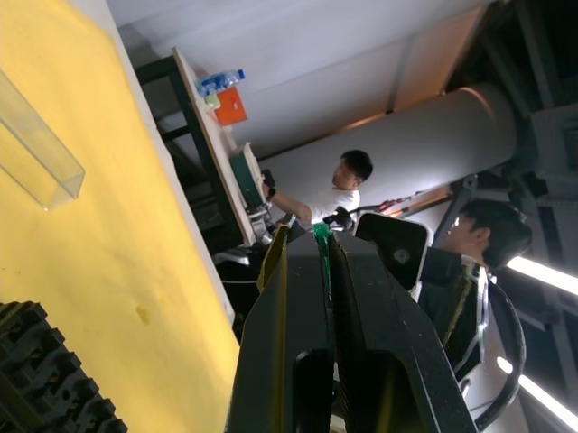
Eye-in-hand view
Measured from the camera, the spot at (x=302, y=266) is 74 mm away.
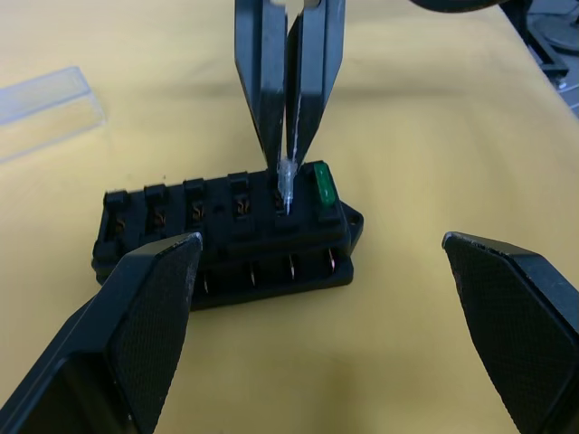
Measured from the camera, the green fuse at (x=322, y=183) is 127 mm away.
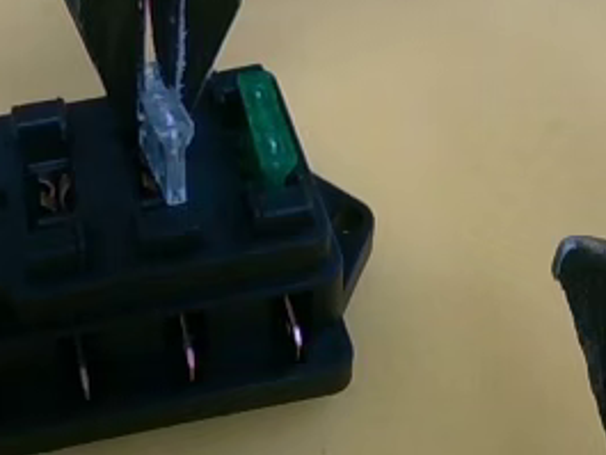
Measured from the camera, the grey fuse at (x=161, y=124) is 114 mm away.
